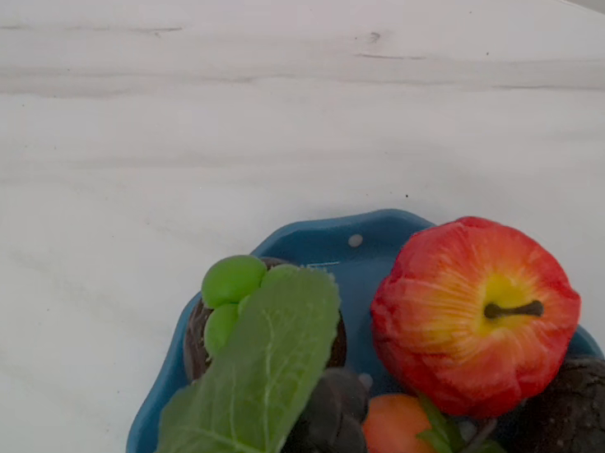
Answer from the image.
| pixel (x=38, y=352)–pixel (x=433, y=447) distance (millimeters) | 173 |
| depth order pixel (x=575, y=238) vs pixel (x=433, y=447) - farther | pixel (x=575, y=238) |
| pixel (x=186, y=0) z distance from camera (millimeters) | 331 |
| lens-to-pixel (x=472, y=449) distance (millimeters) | 194 |
